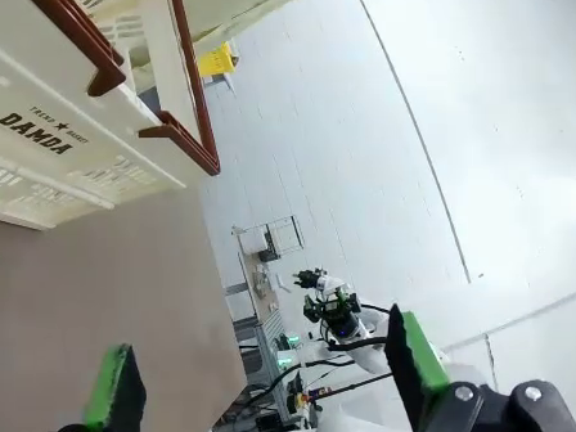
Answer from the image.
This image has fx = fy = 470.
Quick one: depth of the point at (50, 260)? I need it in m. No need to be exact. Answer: 0.45
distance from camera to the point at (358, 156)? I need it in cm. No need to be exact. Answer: 456
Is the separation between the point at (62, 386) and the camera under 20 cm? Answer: no
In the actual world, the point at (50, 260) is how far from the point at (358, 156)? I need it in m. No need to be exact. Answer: 4.26
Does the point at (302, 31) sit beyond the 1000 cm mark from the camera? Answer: no
